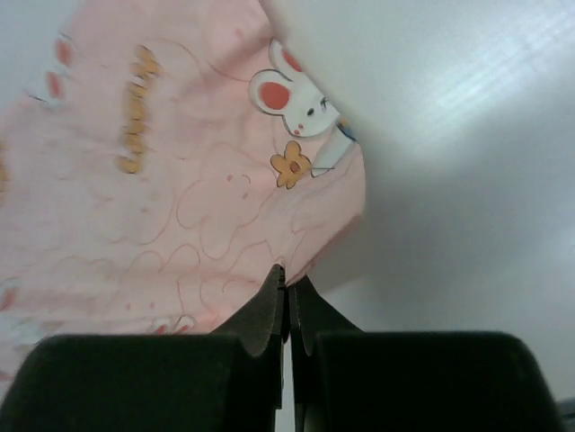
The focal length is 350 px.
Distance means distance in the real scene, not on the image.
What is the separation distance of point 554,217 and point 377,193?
0.085m

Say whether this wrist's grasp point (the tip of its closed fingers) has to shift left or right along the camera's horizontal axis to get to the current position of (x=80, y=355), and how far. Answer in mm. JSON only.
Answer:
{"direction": "left", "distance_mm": 18}

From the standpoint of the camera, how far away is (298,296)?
0.339 ft

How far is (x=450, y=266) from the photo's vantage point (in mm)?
188

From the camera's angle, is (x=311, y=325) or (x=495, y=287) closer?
(x=311, y=325)

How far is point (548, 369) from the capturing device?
17.4 cm

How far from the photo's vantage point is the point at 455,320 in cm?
19.1

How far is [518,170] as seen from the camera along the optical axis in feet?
0.547

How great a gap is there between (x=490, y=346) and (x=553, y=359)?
0.187 m

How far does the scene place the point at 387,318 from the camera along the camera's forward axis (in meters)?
0.208

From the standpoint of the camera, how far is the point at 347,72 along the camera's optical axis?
7.53 inches

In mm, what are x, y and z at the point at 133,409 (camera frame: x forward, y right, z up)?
(29, -13, -16)

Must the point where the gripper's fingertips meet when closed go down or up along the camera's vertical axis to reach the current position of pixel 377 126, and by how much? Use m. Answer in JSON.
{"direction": "up", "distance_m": 0.073}

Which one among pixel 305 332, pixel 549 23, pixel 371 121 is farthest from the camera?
pixel 371 121

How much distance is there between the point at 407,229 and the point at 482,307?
2.20 inches

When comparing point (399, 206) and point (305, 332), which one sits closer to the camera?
point (305, 332)

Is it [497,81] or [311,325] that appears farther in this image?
[497,81]

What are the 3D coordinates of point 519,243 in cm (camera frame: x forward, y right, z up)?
(17.3, 11.4, -1.3)

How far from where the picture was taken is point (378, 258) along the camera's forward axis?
205 mm

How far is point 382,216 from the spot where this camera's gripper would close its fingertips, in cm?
7.7

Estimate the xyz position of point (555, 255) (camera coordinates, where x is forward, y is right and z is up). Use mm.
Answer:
(167, 127, -18)

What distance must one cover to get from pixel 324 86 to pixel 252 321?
153mm

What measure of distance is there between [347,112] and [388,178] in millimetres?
44

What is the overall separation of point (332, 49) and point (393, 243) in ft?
0.373

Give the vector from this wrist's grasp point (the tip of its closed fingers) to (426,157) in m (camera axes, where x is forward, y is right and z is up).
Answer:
(0.035, 0.072, 0.055)

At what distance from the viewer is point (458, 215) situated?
183mm

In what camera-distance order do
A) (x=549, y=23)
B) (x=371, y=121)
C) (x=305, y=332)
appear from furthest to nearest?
(x=371, y=121)
(x=549, y=23)
(x=305, y=332)
